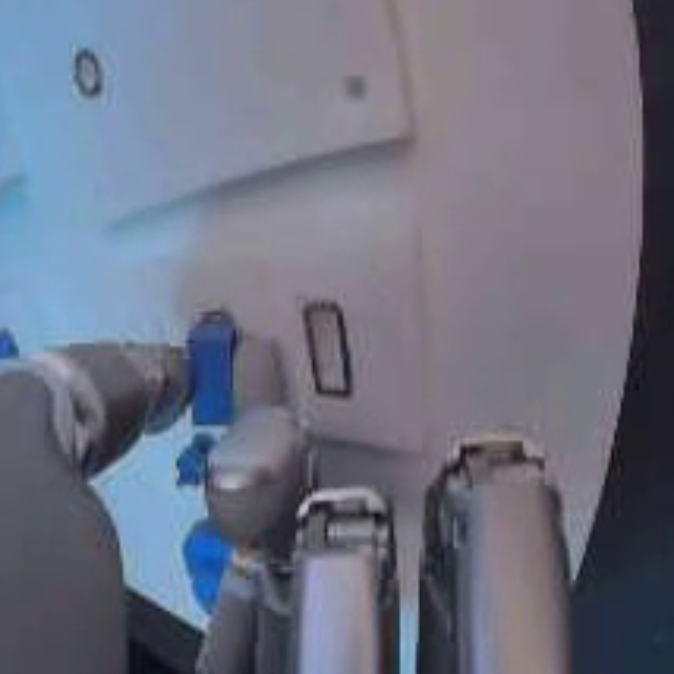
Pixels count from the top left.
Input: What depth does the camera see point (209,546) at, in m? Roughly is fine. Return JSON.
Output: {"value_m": 0.18}
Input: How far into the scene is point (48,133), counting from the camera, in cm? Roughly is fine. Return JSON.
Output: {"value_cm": 13}
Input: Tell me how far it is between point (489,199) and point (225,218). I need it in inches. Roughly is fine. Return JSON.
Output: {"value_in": 3}
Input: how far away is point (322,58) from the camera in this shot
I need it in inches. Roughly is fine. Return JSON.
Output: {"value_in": 4}
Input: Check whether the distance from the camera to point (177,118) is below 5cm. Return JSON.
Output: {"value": false}
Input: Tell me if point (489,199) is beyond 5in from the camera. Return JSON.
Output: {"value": false}
